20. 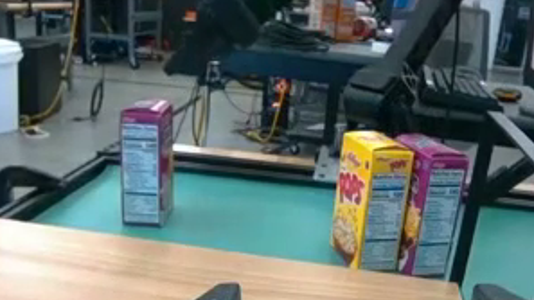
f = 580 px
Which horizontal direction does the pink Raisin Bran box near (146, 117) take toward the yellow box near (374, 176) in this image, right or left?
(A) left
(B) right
(B)
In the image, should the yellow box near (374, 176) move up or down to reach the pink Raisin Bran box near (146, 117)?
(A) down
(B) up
(B)
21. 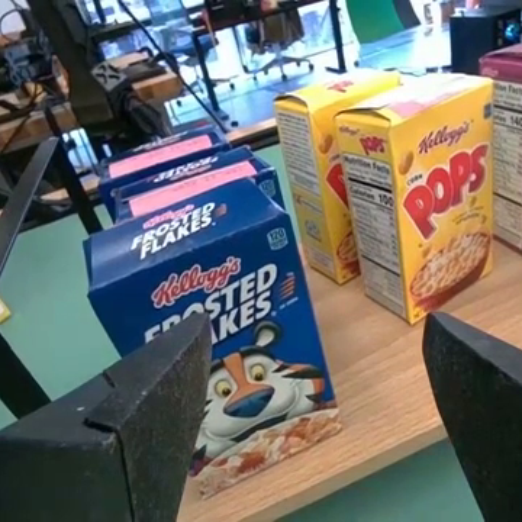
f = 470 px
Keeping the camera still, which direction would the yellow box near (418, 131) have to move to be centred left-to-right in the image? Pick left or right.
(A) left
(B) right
(A)
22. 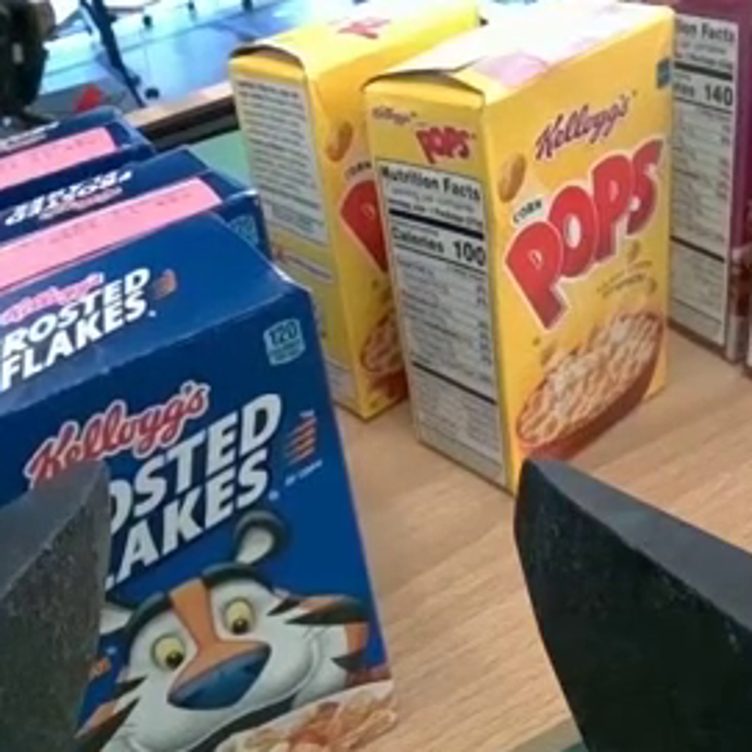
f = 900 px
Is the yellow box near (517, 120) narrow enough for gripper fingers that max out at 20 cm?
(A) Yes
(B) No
(A)
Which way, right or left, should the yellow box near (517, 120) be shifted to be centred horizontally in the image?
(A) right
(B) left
(B)
